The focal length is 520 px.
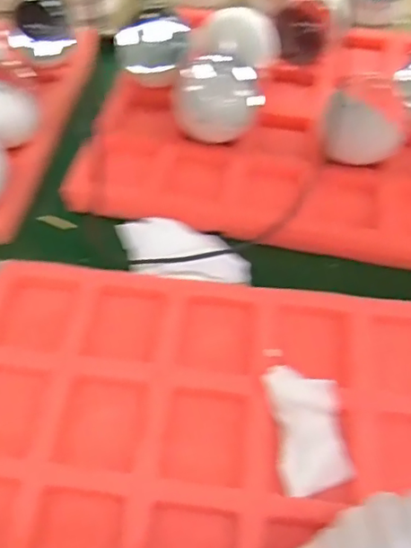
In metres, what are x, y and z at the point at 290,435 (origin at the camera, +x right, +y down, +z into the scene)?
(0.056, 0.107, 0.339)

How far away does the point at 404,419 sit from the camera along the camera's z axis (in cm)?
34.8

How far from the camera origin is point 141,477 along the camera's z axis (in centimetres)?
31.4

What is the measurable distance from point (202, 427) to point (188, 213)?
0.695 ft

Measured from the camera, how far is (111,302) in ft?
1.29

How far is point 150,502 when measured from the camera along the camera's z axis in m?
0.31

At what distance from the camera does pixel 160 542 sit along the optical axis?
0.963ft

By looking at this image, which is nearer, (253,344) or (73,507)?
(73,507)

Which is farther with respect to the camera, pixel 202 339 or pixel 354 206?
pixel 354 206

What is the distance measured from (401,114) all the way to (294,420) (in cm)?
31.1

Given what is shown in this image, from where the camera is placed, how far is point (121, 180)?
496 millimetres

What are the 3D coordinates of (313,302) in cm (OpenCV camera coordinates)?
(8.1, 2.3, 40.5)

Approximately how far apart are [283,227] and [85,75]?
13.13 inches

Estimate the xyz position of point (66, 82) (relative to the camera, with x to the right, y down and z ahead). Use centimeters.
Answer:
(-15.9, -21.5, 61.3)

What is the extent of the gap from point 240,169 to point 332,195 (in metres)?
0.09

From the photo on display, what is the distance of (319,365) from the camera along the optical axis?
14.54 inches

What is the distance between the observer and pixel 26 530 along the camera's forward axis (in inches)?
11.49

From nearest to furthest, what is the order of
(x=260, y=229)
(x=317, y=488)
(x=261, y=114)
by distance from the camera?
(x=317, y=488) < (x=260, y=229) < (x=261, y=114)

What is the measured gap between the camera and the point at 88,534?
0.29 metres

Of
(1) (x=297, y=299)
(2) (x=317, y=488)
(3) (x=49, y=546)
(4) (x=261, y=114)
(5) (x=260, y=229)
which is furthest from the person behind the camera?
(4) (x=261, y=114)

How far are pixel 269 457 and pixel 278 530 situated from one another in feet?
0.15

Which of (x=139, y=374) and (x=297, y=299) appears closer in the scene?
(x=139, y=374)

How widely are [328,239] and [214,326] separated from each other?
0.464 ft
